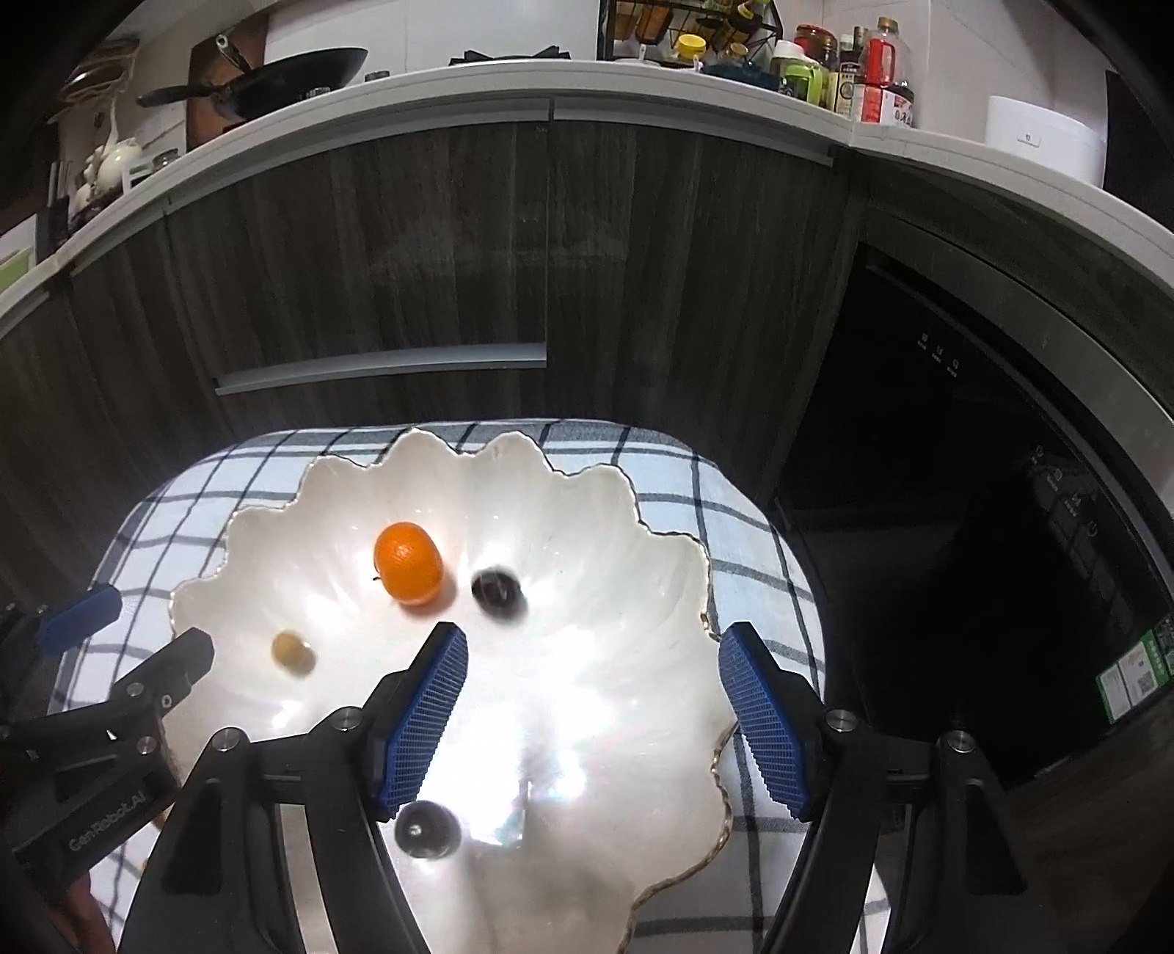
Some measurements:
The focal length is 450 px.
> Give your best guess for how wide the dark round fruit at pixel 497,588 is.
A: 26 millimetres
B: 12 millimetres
A
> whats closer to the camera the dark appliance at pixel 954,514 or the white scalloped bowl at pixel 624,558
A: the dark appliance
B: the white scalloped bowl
B
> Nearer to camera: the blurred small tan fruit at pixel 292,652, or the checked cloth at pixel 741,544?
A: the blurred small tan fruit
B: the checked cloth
A
